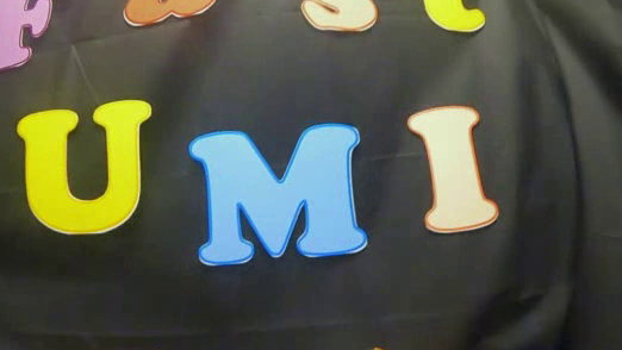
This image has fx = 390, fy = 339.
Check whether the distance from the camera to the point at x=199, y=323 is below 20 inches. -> No
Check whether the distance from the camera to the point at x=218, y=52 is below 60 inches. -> Yes
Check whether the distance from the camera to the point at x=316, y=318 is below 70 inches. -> Yes
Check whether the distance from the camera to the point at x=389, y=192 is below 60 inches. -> Yes
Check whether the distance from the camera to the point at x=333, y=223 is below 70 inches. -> Yes
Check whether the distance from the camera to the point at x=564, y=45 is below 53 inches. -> Yes
